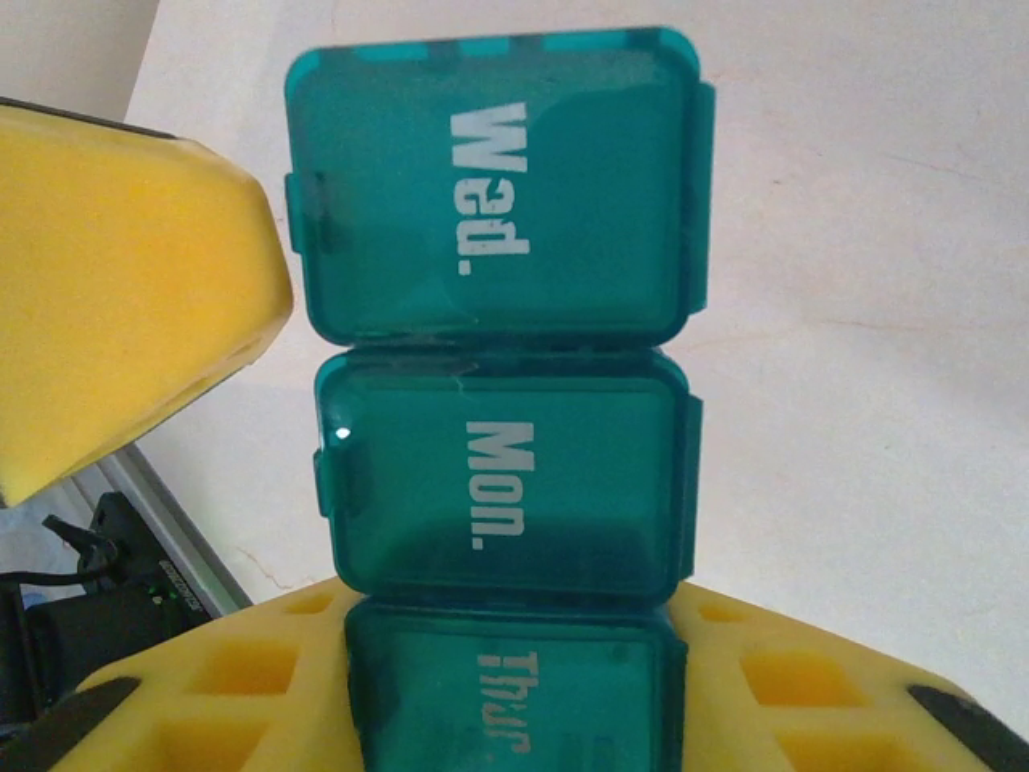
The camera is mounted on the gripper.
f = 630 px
The estimated depth of the teal pill organiser located at column 494, row 192 from the camera is 2.3 inches.
The teal pill organiser located at column 494, row 192 is approximately 1.1 inches in width.
In real life, the teal pill organiser located at column 494, row 192 is about 1.6 inches long.
